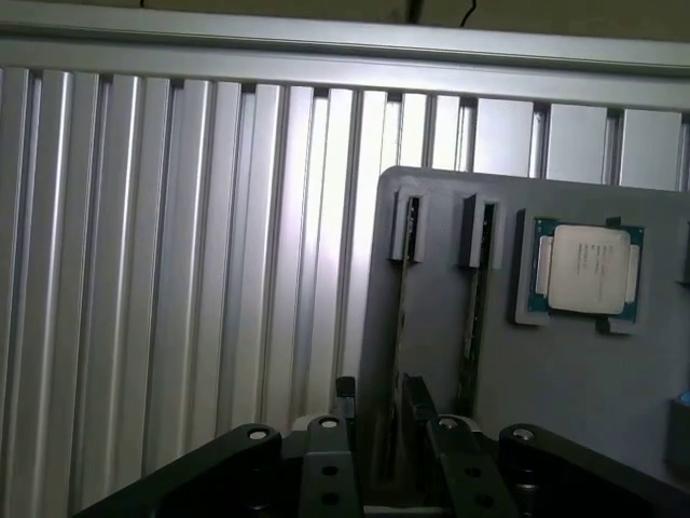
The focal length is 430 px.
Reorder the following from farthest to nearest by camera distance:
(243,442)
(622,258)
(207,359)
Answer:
1. (207,359)
2. (622,258)
3. (243,442)

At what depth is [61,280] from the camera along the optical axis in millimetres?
236

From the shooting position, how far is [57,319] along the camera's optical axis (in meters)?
0.24

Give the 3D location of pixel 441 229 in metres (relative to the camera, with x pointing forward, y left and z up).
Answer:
(0.222, -0.051, 0.018)

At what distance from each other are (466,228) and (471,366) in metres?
0.07

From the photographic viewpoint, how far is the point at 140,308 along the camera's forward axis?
0.769ft

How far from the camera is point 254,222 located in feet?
0.77

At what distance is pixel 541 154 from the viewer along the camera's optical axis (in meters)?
0.23

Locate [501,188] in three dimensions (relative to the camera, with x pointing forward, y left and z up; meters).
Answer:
(0.221, -0.082, 0.039)

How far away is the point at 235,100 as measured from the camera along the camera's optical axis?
23.4 centimetres

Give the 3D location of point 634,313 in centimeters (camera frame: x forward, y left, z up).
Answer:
(20.8, -14.4, -2.5)

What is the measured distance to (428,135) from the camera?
0.23m

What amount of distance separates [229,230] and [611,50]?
229 millimetres

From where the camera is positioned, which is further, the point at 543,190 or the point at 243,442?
the point at 543,190

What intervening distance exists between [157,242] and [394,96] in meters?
0.15

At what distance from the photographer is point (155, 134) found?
0.769ft

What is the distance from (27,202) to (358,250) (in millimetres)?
189

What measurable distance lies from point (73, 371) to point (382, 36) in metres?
0.25

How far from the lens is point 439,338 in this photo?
8.71 inches

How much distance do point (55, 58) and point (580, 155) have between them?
0.29 m

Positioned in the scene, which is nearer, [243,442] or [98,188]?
[243,442]

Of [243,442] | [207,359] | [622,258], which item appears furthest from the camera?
[207,359]
